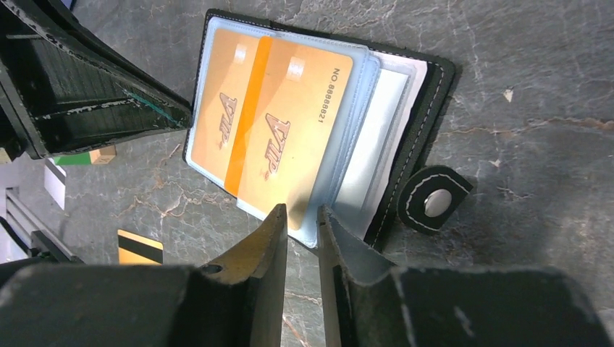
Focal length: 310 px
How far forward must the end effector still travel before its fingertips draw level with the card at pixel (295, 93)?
1.8 in
